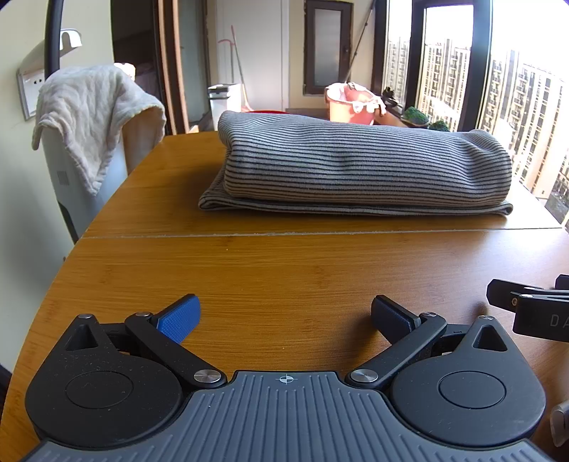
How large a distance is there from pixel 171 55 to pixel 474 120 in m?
1.695

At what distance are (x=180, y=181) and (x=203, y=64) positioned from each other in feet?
7.243

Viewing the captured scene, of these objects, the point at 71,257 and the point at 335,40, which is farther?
the point at 335,40

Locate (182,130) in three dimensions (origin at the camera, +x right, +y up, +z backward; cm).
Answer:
(-64.7, 65.8, -150.4)

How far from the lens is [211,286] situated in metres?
0.171

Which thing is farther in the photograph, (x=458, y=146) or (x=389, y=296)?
(x=458, y=146)

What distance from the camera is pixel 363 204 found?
0.224 m

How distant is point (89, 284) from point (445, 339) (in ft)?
0.752

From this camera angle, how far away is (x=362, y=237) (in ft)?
0.688

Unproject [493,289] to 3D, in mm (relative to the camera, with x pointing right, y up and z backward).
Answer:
(144, -38, -140)

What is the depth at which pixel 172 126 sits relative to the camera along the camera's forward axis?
4.709 ft

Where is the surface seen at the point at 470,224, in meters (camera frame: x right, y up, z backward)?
(0.190, 0.011, -0.226)

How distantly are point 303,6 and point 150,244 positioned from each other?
98.05 inches

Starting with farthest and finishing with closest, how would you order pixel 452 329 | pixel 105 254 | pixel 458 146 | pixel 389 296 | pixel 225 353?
pixel 458 146
pixel 105 254
pixel 389 296
pixel 225 353
pixel 452 329

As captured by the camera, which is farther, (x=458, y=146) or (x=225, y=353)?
(x=458, y=146)

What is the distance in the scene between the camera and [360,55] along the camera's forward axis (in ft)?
6.489

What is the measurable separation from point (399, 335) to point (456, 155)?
20.4cm

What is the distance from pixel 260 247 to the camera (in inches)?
7.93

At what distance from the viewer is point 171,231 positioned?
0.215 metres

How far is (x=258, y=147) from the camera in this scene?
0.644ft

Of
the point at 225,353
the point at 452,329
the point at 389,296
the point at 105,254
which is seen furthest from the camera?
the point at 105,254

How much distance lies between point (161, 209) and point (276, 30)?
7.608 feet

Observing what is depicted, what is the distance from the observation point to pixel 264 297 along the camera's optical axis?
165 millimetres
